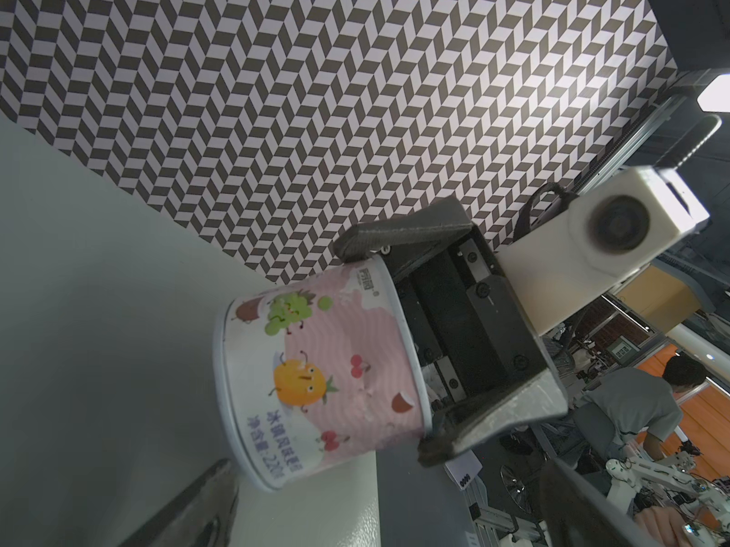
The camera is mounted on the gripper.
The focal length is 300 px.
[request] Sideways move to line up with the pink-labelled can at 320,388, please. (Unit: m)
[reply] Left: 0.018 metres.
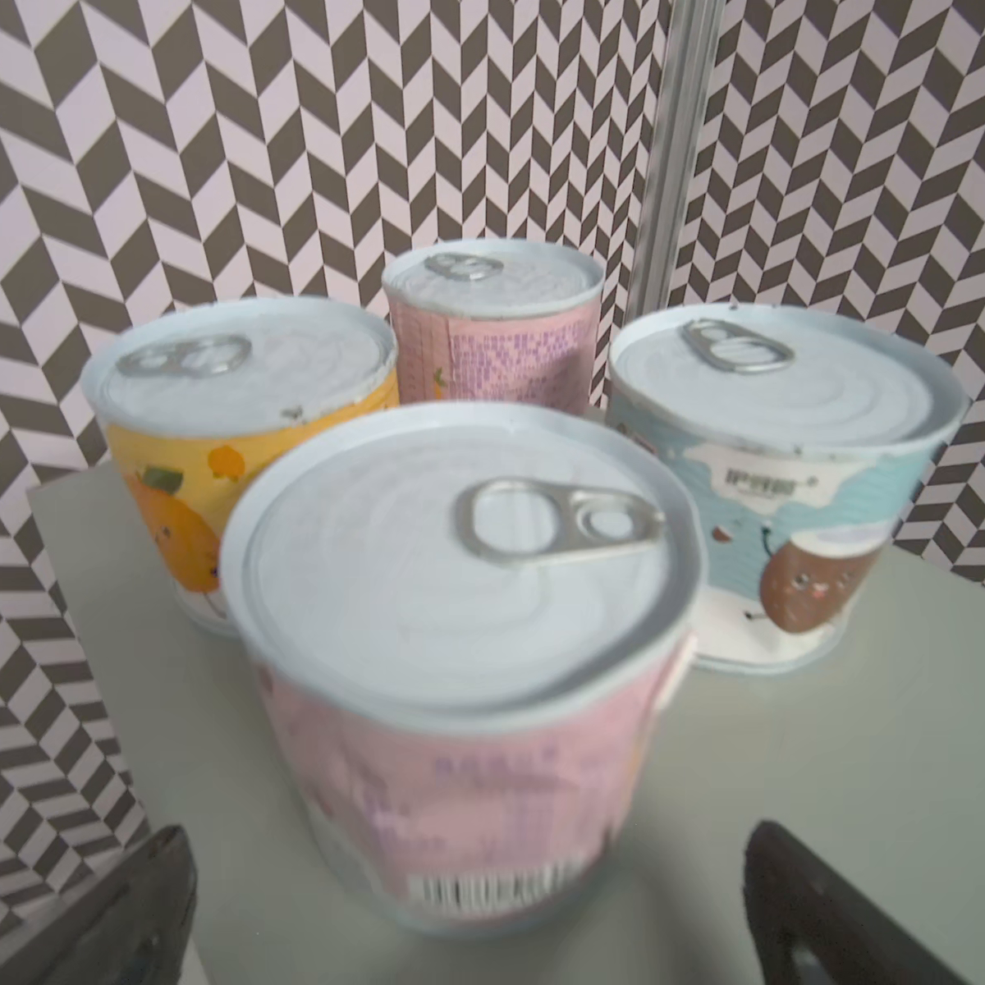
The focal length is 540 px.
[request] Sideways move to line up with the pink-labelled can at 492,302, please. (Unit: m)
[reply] Right: 0.014 metres.
